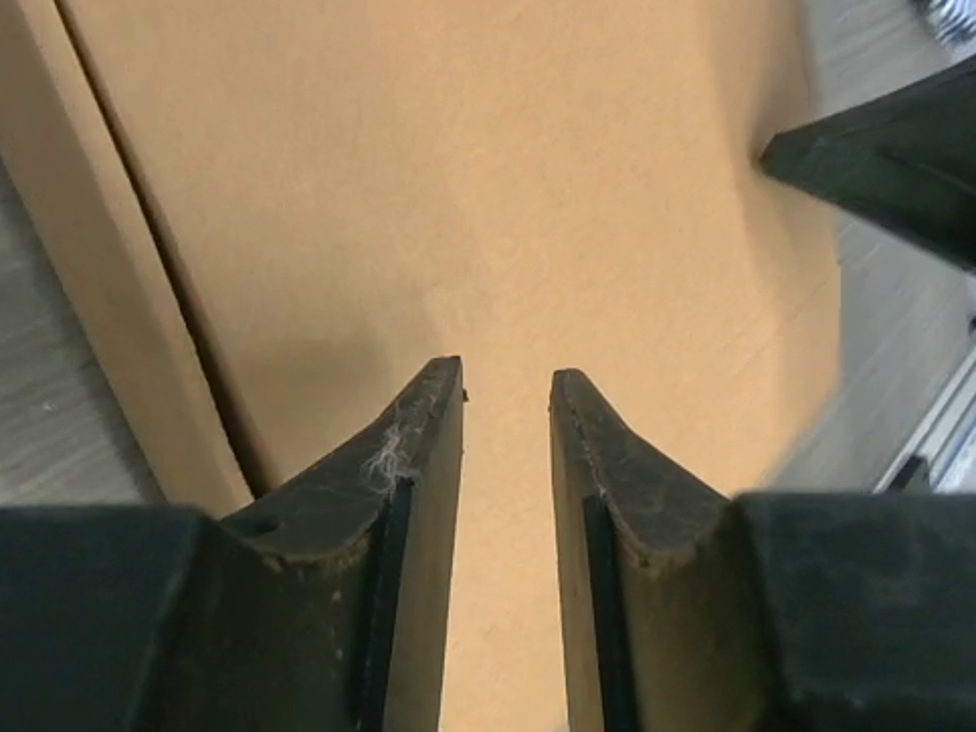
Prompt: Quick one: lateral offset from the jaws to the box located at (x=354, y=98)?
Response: 3.0cm to the left

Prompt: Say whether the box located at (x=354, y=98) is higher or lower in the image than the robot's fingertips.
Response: higher

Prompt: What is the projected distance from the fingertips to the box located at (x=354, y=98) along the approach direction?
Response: around 5.1cm

